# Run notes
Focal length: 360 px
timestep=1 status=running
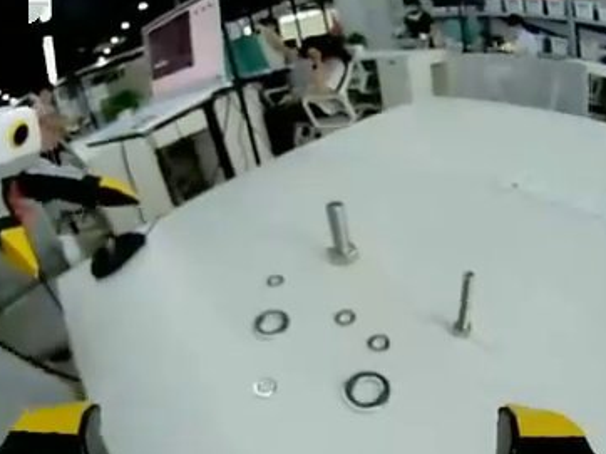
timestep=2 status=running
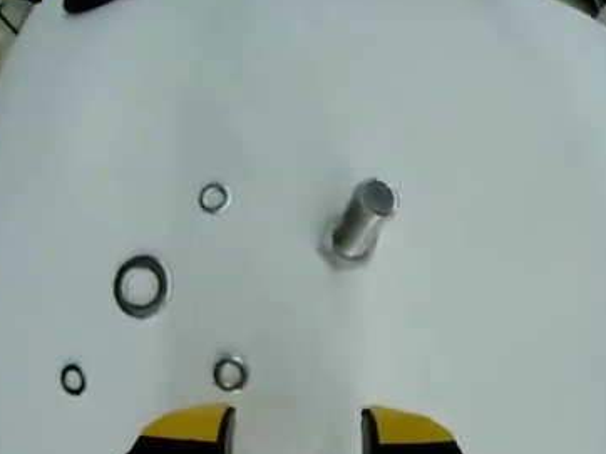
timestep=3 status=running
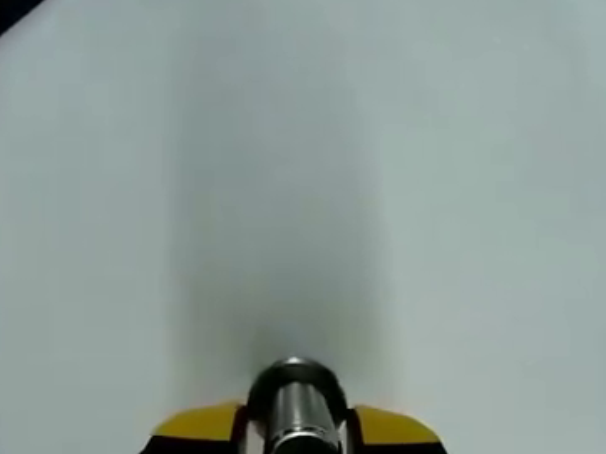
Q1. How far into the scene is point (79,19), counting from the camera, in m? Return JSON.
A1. {"answer_m": 0.17}

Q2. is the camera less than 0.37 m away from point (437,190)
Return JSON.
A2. {"answer": true}

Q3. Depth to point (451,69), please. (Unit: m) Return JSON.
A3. {"answer_m": 0.17}

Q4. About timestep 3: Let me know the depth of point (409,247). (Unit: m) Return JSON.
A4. {"answer_m": 0.15}

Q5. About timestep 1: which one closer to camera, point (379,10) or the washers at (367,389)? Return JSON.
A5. {"answer": "washers at (367,389)"}

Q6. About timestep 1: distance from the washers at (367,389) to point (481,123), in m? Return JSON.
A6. {"answer_m": 0.75}

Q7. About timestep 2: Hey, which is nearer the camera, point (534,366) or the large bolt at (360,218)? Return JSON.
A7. {"answer": "large bolt at (360,218)"}

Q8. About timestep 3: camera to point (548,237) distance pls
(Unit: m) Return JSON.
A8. {"answer_m": 0.15}

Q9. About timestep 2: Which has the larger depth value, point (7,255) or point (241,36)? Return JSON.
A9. {"answer": "point (241,36)"}

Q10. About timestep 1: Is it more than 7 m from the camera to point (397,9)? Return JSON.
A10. {"answer": false}

